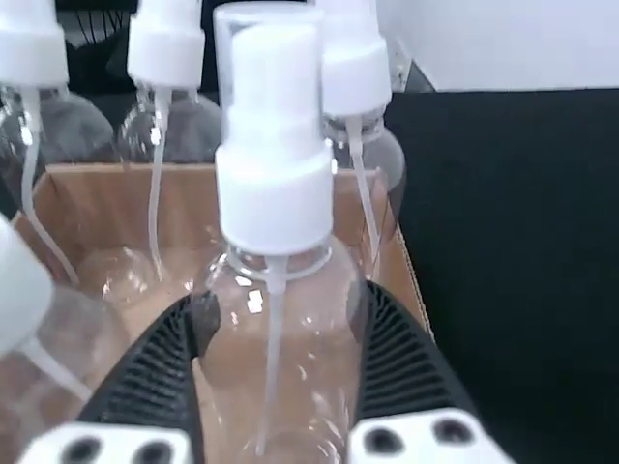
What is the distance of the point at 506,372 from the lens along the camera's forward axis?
0.193 m

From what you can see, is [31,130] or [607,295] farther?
[607,295]

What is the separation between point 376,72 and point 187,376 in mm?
95

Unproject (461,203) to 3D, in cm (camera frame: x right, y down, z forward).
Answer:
(10.1, -1.4, 28.1)

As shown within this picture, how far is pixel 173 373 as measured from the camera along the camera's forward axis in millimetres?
96

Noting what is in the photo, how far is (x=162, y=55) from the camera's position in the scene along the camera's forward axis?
133 mm

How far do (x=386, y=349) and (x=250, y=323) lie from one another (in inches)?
1.27

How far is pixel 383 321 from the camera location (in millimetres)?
110

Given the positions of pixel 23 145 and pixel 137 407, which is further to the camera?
pixel 23 145

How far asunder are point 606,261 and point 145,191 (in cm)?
24.3

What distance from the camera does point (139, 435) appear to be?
7.6cm

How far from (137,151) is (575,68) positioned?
0.693 meters

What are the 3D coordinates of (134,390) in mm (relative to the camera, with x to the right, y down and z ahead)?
(-34, 33, 89)

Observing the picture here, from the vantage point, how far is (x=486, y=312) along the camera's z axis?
0.218 metres

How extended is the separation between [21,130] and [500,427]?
0.207m

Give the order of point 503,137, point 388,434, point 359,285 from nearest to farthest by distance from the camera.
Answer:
point 388,434
point 359,285
point 503,137

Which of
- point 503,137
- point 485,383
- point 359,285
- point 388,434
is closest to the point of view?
point 388,434

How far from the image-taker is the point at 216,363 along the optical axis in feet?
0.366

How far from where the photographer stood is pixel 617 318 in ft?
0.710

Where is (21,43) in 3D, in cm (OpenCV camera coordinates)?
(-8.4, -5.4, 13.0)

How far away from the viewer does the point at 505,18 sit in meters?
0.804

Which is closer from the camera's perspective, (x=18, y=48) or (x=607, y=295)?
(x=18, y=48)

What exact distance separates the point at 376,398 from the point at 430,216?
19.8 cm
